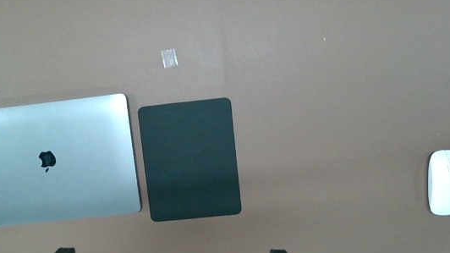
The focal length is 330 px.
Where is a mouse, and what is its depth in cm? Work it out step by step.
Pixel: (446, 162)
Opposite edges: (444, 150), (444, 215)
Size in pixels = 215 - 150 = 65 px
Real size ≈ 11.3 cm
Distance = focal length · real size / size in pixels = 330 · 11.3 / 65 = 57.4 cm
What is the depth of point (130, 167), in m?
0.575
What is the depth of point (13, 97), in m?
0.581
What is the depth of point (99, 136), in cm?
57.1
